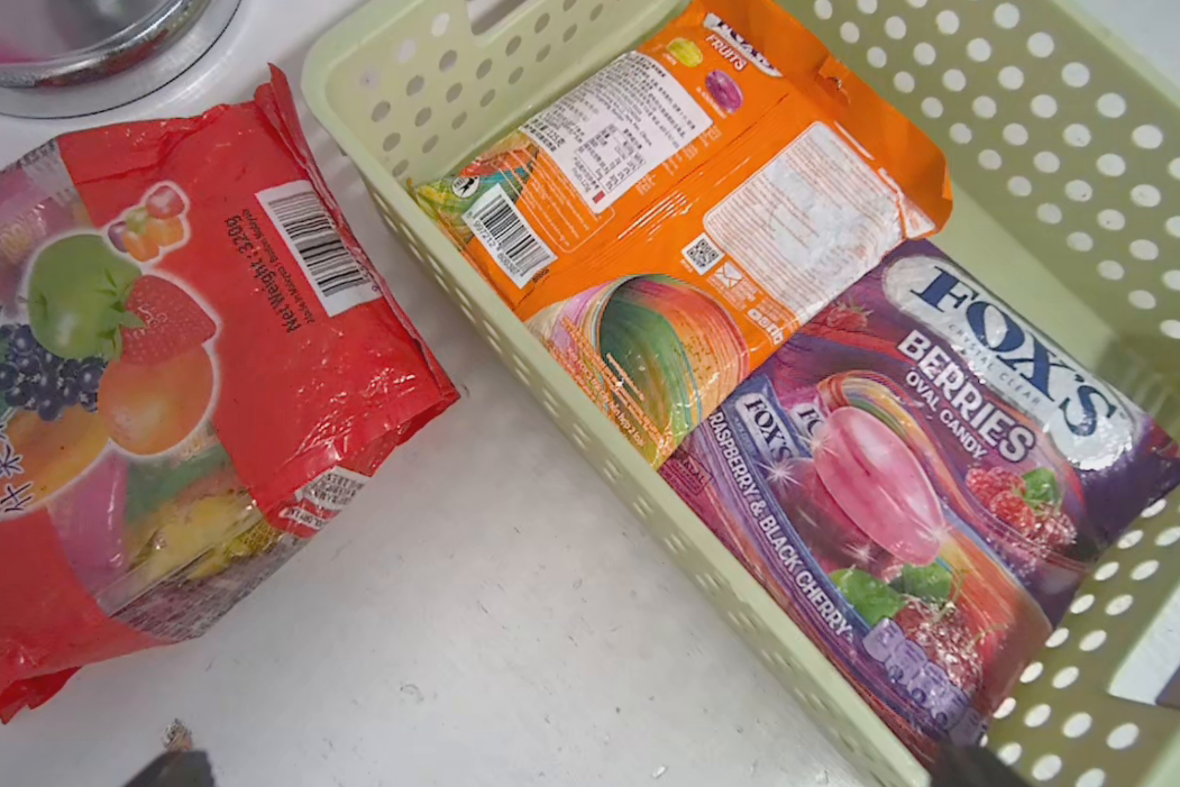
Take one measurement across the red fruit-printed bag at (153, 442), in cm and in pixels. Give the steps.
Actual span ≈ 14.9 cm
Edges: (4, 170), (240, 599)
Apparent span = √((240 - 4)² + (599 - 170)²) = 490 px
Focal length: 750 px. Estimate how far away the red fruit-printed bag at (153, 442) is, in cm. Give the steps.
Depth = focal length · actual span / apparent span = 750 · 14.9 / 490 = 22.8 cm
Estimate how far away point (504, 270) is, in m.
0.272
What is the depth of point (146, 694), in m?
0.253
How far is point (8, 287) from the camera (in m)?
0.234
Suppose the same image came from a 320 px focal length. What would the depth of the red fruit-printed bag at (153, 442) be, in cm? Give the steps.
Depth = focal length · actual span / apparent span = 320 · 14.9 / 490 = 9.7 cm
